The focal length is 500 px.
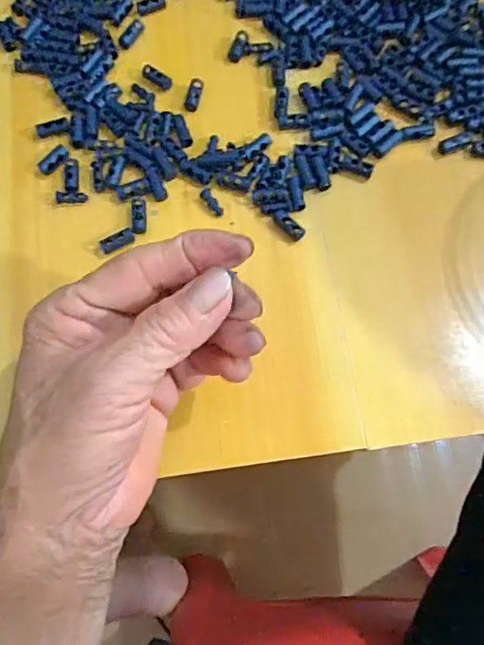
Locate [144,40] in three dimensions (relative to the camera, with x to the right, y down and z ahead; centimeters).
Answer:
(-5.9, -17.2, 30.6)

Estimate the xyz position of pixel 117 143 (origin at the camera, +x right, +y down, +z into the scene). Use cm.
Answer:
(-7.0, -10.1, 28.4)

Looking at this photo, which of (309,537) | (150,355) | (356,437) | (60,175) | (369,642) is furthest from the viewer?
(309,537)

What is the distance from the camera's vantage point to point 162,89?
0.969 ft

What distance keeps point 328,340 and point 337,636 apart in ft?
1.007

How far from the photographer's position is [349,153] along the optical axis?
280 millimetres

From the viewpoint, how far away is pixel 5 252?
27.0 cm

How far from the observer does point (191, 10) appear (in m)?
0.313

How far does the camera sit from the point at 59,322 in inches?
7.28

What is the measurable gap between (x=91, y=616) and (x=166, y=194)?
20.1cm

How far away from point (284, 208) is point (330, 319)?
0.065 m

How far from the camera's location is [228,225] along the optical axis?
27.3 centimetres

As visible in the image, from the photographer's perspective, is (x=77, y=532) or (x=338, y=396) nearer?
(x=77, y=532)

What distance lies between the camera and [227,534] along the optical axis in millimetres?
679

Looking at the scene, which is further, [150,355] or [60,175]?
[60,175]

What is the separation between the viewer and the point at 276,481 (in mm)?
699

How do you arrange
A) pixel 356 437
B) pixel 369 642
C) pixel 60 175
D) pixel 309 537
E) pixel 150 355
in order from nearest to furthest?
pixel 150 355, pixel 356 437, pixel 60 175, pixel 369 642, pixel 309 537

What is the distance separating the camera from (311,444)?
0.239 m

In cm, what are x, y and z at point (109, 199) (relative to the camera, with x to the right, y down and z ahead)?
(-7.3, -6.8, 27.5)

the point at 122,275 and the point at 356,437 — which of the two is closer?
the point at 122,275

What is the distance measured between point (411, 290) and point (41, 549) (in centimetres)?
20.3

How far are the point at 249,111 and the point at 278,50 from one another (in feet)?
0.150

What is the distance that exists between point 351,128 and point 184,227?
0.110 metres
